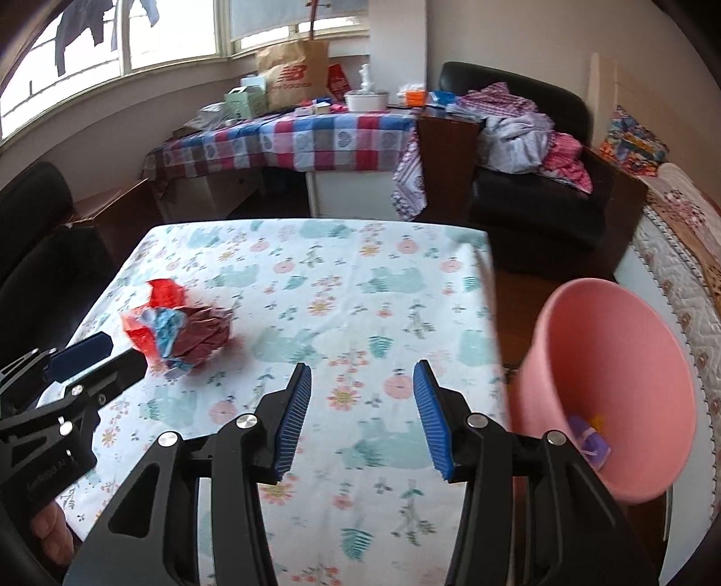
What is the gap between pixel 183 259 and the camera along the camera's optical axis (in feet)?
1.066

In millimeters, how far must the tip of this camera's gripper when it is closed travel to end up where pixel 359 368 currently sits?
86

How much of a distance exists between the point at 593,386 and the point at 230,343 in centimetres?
43.0

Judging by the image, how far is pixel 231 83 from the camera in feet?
4.295

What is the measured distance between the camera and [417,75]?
1025 millimetres

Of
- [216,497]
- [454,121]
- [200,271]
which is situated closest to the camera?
[216,497]

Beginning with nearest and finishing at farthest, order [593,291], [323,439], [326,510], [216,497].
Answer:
1. [216,497]
2. [326,510]
3. [323,439]
4. [593,291]

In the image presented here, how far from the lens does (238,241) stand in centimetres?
34.3

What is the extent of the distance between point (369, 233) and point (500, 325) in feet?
2.283

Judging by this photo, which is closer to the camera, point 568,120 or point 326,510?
point 326,510

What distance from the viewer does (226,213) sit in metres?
1.262

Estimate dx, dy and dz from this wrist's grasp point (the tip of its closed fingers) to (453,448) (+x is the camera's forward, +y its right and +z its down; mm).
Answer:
(-59, 26, 8)

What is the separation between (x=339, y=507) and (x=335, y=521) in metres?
0.010

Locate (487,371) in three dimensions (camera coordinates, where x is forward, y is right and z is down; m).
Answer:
(0.193, 0.096, 0.057)

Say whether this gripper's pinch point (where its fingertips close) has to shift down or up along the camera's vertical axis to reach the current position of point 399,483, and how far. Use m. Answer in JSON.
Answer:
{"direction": "down", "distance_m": 0.082}

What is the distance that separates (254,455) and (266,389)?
0.143 metres

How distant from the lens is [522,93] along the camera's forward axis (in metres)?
0.865

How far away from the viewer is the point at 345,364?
21.5 centimetres

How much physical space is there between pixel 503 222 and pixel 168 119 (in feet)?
5.554

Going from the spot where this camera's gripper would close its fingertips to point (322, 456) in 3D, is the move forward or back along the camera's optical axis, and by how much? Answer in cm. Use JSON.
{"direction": "forward", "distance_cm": 3.3}

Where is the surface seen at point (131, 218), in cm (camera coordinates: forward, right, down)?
(45.0, -52.5, -17.9)

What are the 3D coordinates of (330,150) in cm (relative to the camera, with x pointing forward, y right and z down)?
(86.2, -10.9, -50.5)

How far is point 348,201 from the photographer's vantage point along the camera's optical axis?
3.414ft

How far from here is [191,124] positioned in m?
0.956

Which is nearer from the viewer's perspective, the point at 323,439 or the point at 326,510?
the point at 326,510

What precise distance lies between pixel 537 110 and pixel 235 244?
134.1 cm

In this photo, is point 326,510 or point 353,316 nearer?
point 326,510
